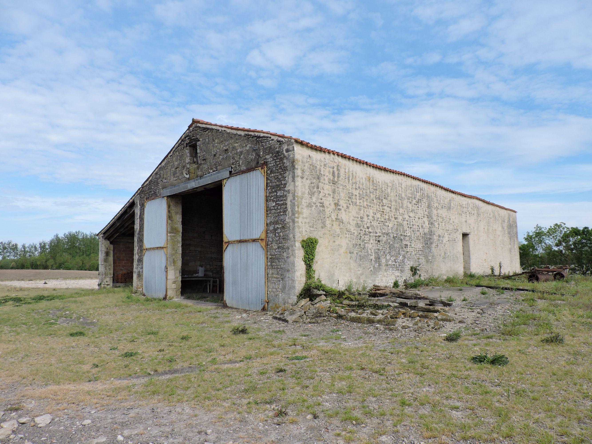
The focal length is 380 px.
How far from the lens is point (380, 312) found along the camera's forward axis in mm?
9219

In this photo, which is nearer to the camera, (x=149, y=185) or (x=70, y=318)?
(x=70, y=318)

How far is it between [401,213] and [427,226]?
2517 mm

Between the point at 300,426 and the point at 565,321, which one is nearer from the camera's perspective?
the point at 300,426

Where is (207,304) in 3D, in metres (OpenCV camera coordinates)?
(-3.18, 2.96, 13.73)

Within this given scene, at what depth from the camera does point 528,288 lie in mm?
13391

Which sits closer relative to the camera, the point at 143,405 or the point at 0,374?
the point at 143,405

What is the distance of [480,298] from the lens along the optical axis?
1216cm

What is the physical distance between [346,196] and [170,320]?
664 centimetres

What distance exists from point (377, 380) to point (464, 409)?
118cm

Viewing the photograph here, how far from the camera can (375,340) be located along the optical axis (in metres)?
7.31

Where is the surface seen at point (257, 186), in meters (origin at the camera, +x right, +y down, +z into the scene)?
(-1.21, -1.13, 12.03)

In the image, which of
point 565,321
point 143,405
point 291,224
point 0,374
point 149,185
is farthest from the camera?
point 149,185

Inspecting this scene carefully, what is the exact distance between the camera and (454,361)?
5.53m

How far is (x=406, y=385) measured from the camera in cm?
470

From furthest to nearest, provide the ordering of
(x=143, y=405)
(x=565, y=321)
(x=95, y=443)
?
(x=565, y=321) > (x=143, y=405) > (x=95, y=443)

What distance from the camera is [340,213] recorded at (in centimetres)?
1241

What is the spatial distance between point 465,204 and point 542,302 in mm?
11043

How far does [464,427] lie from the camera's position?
358 cm

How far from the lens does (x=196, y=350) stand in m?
7.00

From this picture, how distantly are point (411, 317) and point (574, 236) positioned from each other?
22589 mm

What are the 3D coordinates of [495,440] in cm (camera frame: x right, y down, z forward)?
(175, 192, 335)

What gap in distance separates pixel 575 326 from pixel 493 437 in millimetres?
5604
